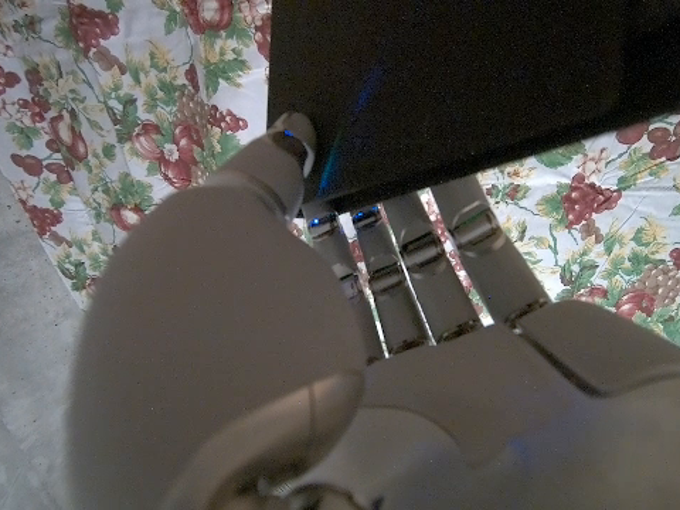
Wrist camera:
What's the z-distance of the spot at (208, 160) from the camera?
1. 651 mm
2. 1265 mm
1. 651 mm

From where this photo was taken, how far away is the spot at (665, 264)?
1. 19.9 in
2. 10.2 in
1. 19.9 in

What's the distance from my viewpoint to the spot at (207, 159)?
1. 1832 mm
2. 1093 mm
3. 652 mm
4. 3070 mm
3. 652 mm

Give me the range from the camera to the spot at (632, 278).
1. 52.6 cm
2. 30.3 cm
1. 52.6 cm

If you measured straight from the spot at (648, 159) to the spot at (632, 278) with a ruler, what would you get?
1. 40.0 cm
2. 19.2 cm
2. 19.2 cm

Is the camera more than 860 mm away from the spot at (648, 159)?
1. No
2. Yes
1. No

